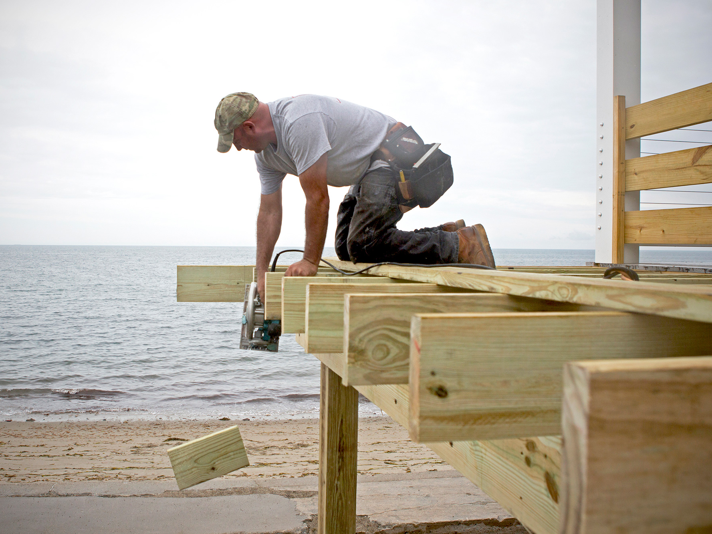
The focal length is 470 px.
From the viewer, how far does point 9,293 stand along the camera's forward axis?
29989mm

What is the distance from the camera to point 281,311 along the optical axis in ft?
6.84

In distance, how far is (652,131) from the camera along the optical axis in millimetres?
3692

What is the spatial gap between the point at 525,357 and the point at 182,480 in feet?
9.35

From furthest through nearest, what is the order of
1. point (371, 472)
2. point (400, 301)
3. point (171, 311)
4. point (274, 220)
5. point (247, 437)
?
point (171, 311), point (247, 437), point (371, 472), point (274, 220), point (400, 301)

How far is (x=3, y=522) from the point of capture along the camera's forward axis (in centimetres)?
436

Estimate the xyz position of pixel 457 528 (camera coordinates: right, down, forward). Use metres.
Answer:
(0.91, 2.34, 4.15)

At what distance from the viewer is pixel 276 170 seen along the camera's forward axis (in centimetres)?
344

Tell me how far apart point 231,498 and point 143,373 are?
30.0 ft

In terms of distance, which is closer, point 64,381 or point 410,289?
point 410,289

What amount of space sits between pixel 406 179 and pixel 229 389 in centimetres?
999

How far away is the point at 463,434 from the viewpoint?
73 centimetres

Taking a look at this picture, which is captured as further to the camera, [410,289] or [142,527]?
[142,527]

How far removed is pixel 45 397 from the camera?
10.6 metres

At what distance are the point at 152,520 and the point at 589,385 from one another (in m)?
5.06

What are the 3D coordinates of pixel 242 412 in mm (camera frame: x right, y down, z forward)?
(-2408, 3082, 9941)

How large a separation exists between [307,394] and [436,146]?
912 cm

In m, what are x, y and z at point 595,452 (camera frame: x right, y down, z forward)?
(0.24, 0.19, 0.47)

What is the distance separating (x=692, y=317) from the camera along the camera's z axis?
2.43ft

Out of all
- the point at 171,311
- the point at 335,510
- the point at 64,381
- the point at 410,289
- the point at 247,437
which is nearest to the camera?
the point at 410,289

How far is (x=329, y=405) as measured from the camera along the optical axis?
2.93 m

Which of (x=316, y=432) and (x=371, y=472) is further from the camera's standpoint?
(x=316, y=432)

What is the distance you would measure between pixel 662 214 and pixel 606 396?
3.78 metres
